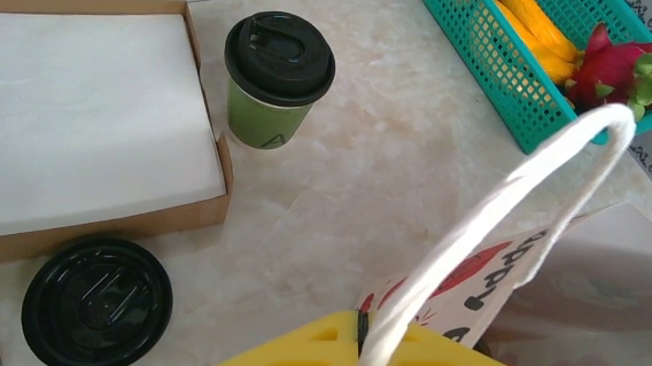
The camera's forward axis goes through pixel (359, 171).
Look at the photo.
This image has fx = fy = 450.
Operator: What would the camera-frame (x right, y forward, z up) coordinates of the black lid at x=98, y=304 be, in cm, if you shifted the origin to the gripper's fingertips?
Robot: -18.4, 22.0, -5.9
